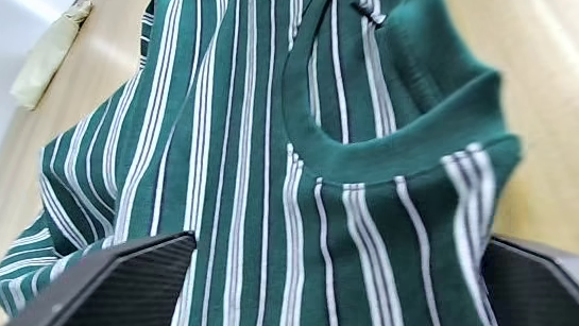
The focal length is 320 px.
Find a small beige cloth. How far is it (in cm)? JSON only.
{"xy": [44, 59], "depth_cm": 54.1}
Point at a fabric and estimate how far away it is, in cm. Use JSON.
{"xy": [306, 118], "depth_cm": 14.6}
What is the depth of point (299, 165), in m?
0.138
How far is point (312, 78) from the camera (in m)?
0.154
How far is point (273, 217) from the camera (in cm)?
13.9
